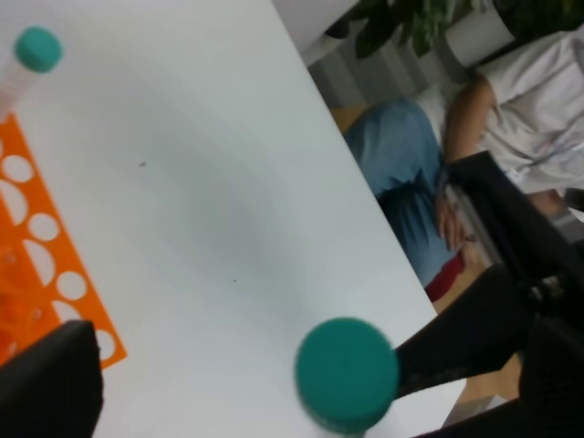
What's the distance to the spot at pixel (321, 149) from the camera position, in inches? Round it. Spell it out.
Twenty-five inches

Length of the straight line joining the spot at pixel (441, 233) and the spot at pixel (428, 72), in inches? Round it. Spell it out.
Sixty-seven inches

Say which is more distant from the camera: the spot at pixel (495, 35) or the spot at pixel (359, 308).
The spot at pixel (495, 35)

The spot at pixel (441, 233) or the spot at pixel (428, 72), which one's closer?
The spot at pixel (441, 233)

The spot at pixel (101, 401) or the spot at pixel (495, 49), farther from camera?
The spot at pixel (495, 49)

Tell me how far it is between the spot at pixel (101, 401) and the spot at pixel (359, 308). Measure in inches. Round it. Spell it out.
Seventeen inches

